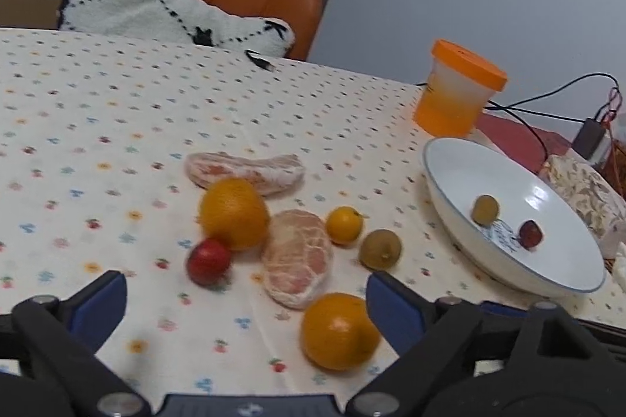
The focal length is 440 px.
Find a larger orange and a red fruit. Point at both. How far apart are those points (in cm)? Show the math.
Larger orange: pixel (231, 211), depth ≈ 22.5 cm
Red fruit: pixel (206, 264), depth ≈ 21.0 cm
Gap in the image plane ≈ 2.8 cm
Depth gap = 22.5 - 21.0 = 1.5 cm
Total distance = √(gap in the image plane² + depth gap²) = √(2.8² + 1.5²) = 3.2 cm
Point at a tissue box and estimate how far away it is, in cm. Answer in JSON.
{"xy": [568, 174], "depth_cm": 43.2}
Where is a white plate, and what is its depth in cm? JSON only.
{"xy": [565, 264], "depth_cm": 31.7}
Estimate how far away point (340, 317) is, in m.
0.186
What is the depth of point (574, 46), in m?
0.803
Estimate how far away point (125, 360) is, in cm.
17.1
